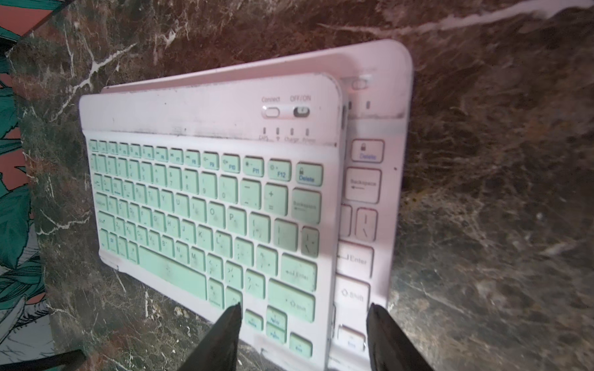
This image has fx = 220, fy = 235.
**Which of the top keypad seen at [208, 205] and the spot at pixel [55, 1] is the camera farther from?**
spot at pixel [55, 1]

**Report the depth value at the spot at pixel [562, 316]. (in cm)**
11.0

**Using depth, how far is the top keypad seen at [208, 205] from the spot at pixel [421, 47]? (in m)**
0.153

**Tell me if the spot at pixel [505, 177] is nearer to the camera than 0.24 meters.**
yes

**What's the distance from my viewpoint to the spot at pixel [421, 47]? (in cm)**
12.8

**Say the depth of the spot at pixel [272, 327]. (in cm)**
13.2

